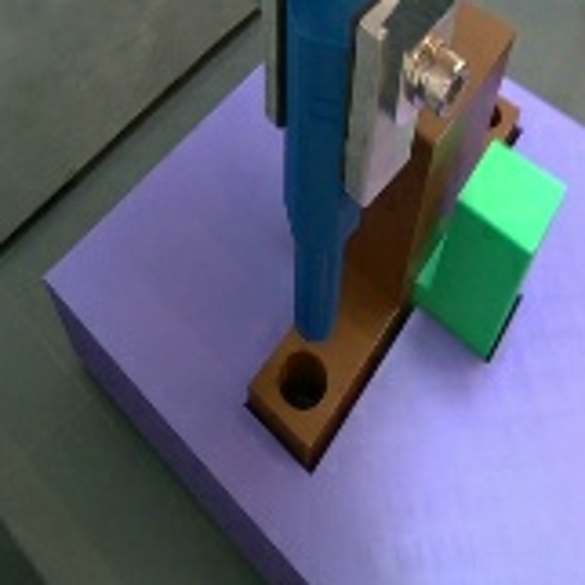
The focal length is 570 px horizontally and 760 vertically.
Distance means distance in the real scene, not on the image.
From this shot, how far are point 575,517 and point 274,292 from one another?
13.3 cm

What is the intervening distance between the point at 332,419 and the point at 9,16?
0.252m

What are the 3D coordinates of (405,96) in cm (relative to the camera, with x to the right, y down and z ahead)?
(2.3, -3.0, 11.5)

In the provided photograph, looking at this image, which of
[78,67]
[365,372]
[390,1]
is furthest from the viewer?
[78,67]

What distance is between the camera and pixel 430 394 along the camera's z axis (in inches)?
9.07

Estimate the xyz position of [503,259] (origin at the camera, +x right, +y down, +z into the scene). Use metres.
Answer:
(0.075, -0.009, 0.202)

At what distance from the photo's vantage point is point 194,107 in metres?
0.377

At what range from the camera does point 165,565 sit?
9.95 inches

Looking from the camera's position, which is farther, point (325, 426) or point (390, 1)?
point (325, 426)

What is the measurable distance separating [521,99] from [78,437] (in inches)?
10.48

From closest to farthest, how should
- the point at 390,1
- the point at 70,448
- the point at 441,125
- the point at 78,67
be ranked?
1. the point at 390,1
2. the point at 441,125
3. the point at 70,448
4. the point at 78,67

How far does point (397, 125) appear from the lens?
12.6 centimetres

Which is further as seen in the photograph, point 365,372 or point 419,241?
point 365,372

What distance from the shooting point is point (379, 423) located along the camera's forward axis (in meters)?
0.224

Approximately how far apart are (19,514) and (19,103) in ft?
0.560

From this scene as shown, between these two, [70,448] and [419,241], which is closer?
[419,241]

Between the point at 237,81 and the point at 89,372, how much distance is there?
18.3 cm

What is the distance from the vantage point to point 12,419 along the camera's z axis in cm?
28.1

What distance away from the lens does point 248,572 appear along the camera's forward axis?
252mm

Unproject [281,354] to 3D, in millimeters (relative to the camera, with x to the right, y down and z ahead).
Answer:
(-4, 18, 225)

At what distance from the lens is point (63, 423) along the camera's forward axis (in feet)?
0.918

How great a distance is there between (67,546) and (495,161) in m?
0.218

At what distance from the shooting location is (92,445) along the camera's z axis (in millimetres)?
276
